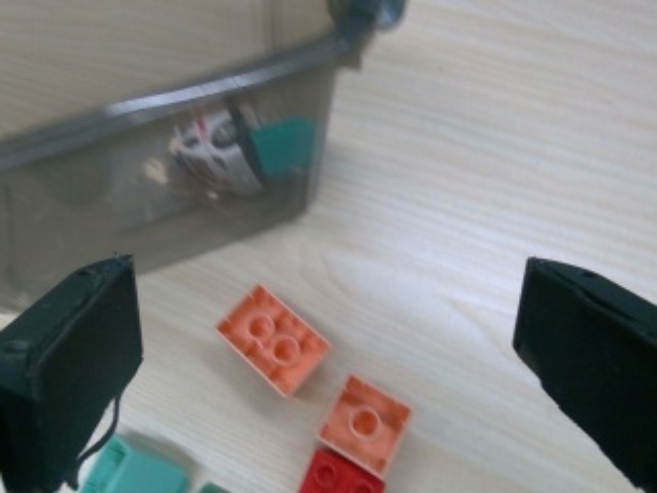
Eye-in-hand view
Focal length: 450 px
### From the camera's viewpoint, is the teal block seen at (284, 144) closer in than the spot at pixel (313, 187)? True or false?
true

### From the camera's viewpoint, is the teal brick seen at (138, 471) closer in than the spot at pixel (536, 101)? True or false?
true

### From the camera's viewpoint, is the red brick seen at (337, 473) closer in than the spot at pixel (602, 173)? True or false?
true

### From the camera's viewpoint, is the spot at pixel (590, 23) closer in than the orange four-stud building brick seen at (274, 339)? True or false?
false

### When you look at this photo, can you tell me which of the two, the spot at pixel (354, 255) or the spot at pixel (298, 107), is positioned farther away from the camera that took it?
spot at pixel (354, 255)

